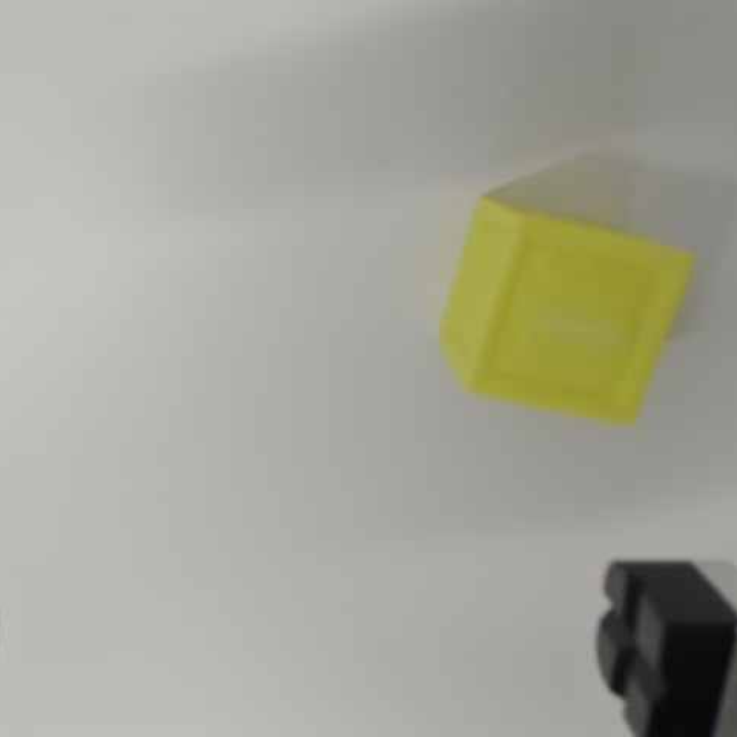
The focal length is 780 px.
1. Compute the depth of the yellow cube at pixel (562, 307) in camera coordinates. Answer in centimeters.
22.7 centimeters
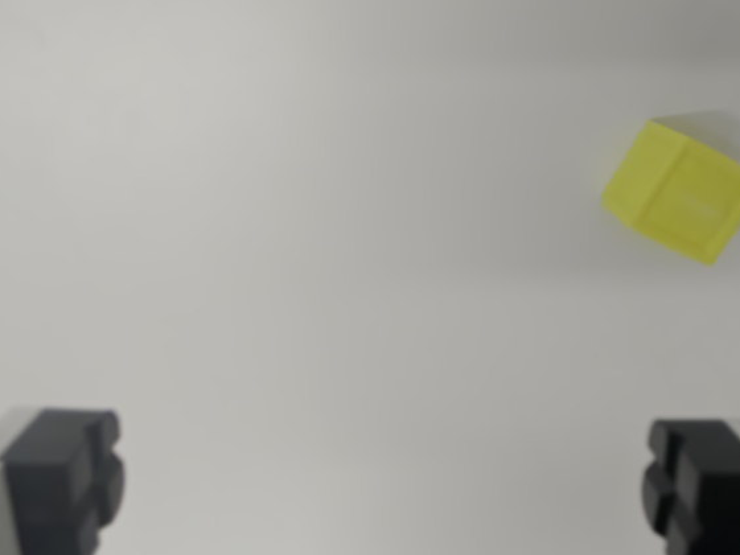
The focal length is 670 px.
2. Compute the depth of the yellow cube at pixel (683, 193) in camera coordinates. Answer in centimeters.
35.2 centimeters
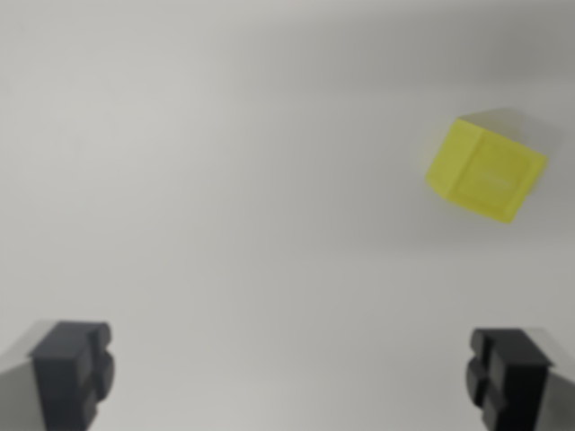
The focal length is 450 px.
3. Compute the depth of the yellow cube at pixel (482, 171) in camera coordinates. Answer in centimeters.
31.8 centimeters
